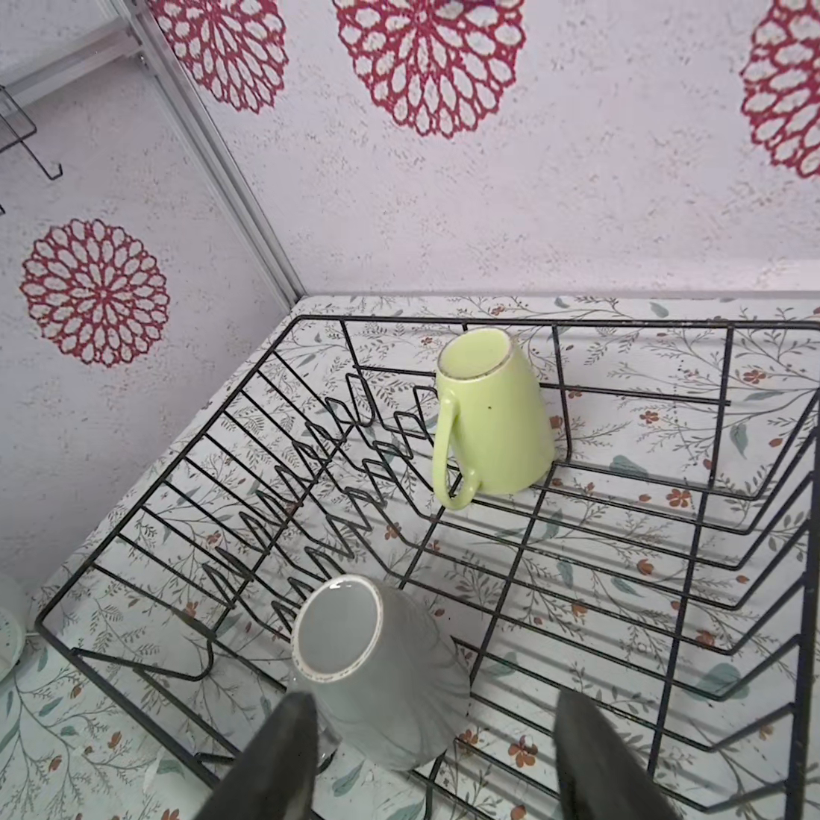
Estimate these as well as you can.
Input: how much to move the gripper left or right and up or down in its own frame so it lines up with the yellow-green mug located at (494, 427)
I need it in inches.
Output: right by 1.5 inches / down by 2.5 inches
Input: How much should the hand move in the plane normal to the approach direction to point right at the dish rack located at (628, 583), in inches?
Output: right by 5.2 inches / down by 6.1 inches
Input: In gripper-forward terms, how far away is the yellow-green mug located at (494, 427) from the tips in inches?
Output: approx. 10.3 inches
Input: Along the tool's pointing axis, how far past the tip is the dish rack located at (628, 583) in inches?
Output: approx. 8.3 inches
